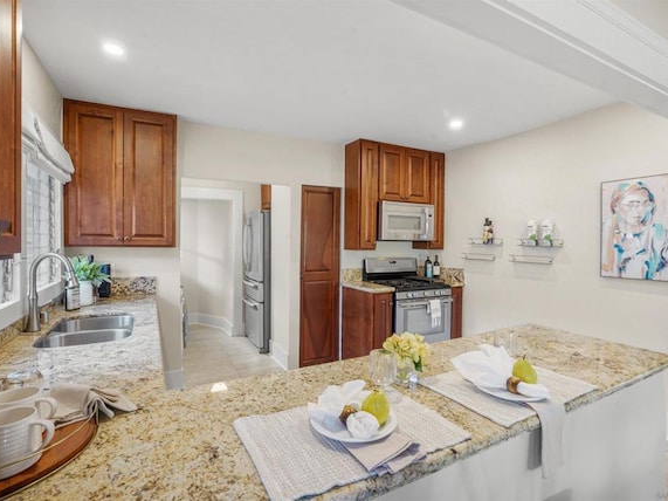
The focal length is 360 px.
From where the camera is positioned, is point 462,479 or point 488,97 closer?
point 462,479

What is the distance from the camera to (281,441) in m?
0.91

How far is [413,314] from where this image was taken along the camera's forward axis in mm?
3747

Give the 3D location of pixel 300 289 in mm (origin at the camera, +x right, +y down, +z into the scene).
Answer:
(-374, 436, 4039)

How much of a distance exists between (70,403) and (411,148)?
12.8 feet

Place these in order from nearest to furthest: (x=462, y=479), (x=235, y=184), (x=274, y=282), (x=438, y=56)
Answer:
(x=462, y=479) → (x=438, y=56) → (x=274, y=282) → (x=235, y=184)

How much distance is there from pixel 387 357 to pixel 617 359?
1108mm

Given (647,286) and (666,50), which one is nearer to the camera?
(666,50)

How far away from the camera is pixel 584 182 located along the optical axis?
3.00 m

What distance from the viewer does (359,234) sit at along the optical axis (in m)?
3.93

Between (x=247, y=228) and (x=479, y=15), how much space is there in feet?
14.1

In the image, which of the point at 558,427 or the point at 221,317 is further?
the point at 221,317

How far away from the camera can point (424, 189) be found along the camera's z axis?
4297 mm

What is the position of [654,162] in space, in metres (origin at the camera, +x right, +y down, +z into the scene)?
(2.32, -0.64, 2.58)

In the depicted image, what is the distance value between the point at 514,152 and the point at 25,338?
407 cm

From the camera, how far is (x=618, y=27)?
1.28 meters

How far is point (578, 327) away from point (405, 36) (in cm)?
270

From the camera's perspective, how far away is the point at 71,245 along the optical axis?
294 cm

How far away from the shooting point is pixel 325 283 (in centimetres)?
415

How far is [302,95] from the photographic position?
276 centimetres

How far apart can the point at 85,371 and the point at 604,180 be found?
3.60m

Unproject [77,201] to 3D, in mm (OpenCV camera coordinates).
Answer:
(-2041, -387, 2933)

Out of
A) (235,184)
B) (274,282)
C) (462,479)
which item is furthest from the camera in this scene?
(235,184)
